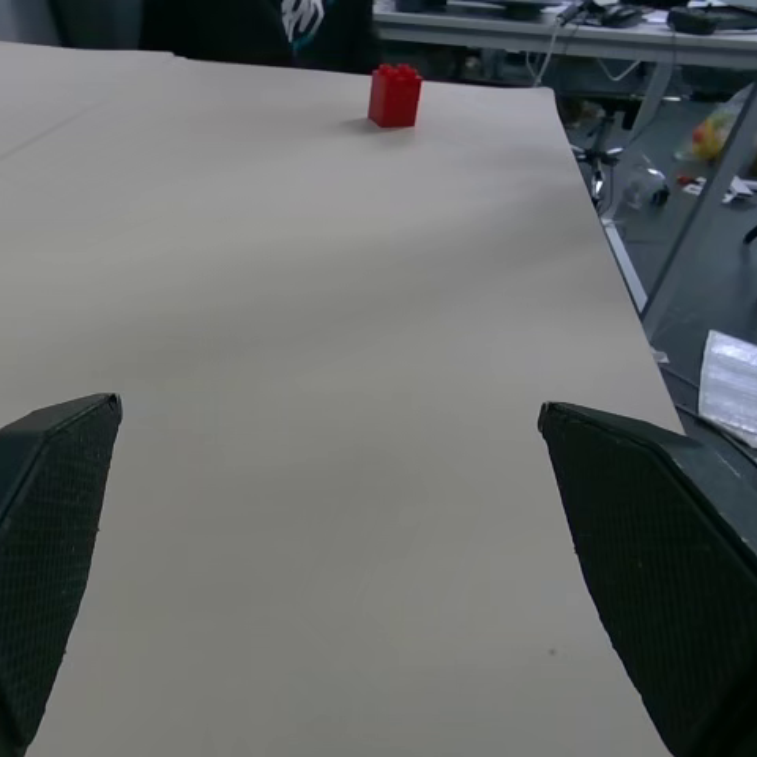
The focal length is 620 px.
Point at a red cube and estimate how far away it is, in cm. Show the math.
Pixel: (395, 90)
Opposite edges: (370, 93), (419, 99)
Size in pixels = √((419 − 370)² + (99 − 93)²) = 49 px
True size ≈ 4.2 cm
Depth = focal length × true size / size in pixels = 620 × 4.2 / 49 = 53.1 cm
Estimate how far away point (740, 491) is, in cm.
6.7
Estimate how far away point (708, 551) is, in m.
0.063
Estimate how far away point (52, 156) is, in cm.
46.6
